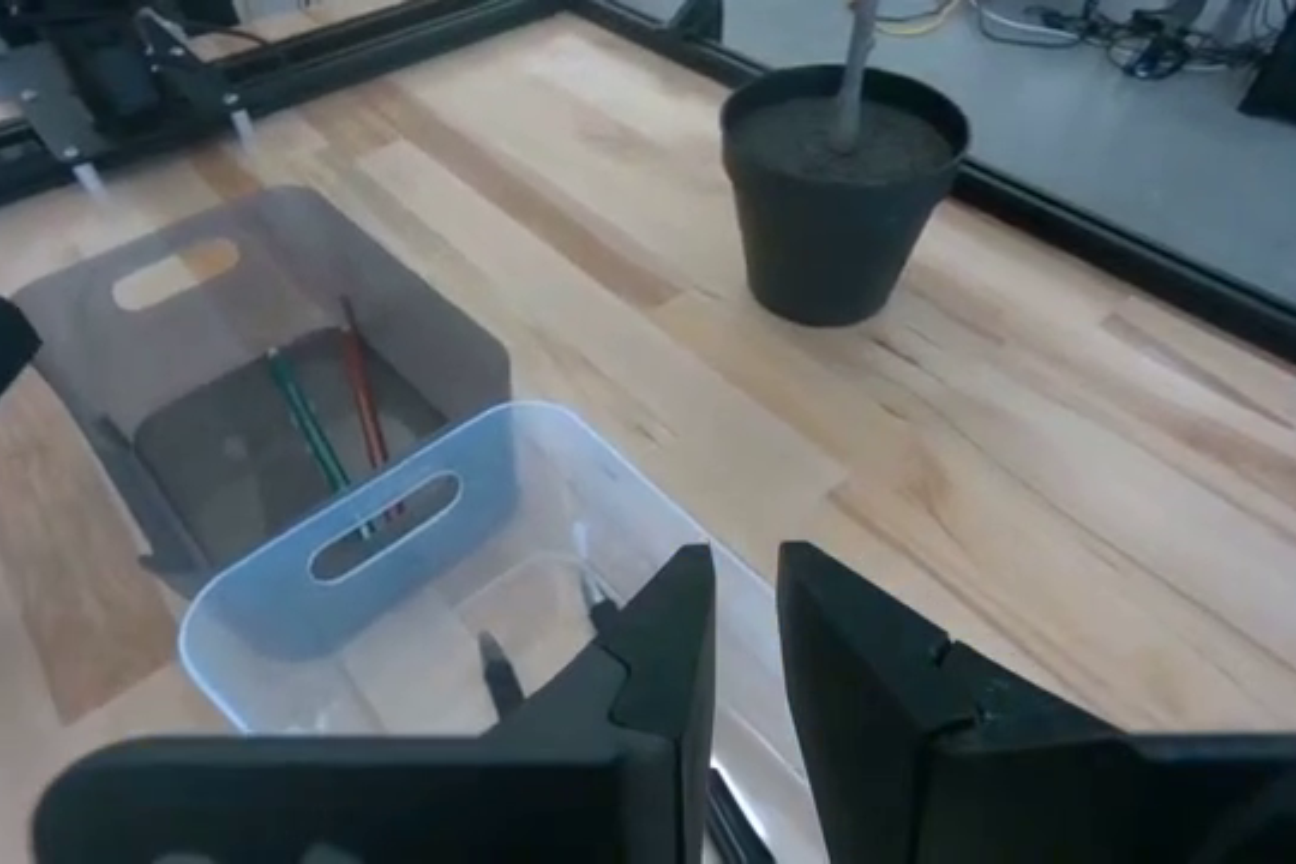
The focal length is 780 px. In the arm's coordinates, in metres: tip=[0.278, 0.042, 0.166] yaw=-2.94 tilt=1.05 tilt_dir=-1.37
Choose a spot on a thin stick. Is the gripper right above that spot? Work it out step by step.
Thin stick: at (848, 133)
Going straight down, the gripper lands at: (697, 857)
Offset right in the image ≈ 0.077 m
Offset up in the image ≈ 0.302 m
Image right, in the arm's axes = (cos(yaw), sin(yaw)) = (cos(-2.94), sin(-2.94)) = (-0.980, -0.200)
Image up, in the arm's axes = (-sin(yaw), cos(yaw)) = (0.200, -0.980)
Move = offset right · image right + offset up · image up = 0.077 · (-0.980, -0.200) + 0.302 · (0.200, -0.980) = (-0.015, -0.311) m
Goal = tip + move = (0.278, 0.042) + (-0.015, -0.311) = (0.263, -0.269) m
Distance to move = √((-0.015)² + (-0.311)²) = 0.311 m
Lined up (within 0.02 m)? 0.311 ≥ 0.02, so no
